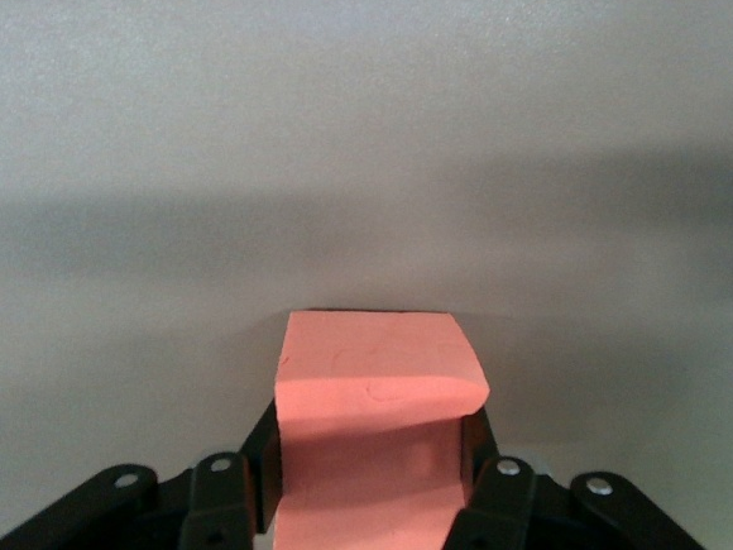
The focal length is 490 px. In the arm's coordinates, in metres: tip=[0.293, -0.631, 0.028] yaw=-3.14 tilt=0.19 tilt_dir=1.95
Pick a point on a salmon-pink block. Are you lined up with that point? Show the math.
Salmon-pink block: pixel (377, 430)
Spot straight below the gripper: (377, 437)
Offset right in the picture ~ 0.000 m
Offset up in the picture ~ 0.018 m
Picture right, in the arm's axes = (cos(yaw), sin(yaw)) = (cos(-3.14), sin(-3.14)) = (-1.000, -0.002)
Picture up, in the arm's axes = (-sin(yaw), cos(yaw)) = (0.002, -1.000)
Move = offset right * picture right + offset up * picture up = 0.000 * (-1.000, -0.002) + 0.018 * (0.002, -1.000) = (0.000, -0.018) m
New position = tip + move = (0.293, -0.631) + (0.000, -0.018) = (0.293, -0.649) m
Distance to move = sqrt(0.000**2 + (-0.018)**2) = 0.018 m
Lined up (within 0.02 m)? 0.018 < 0.02, so yes
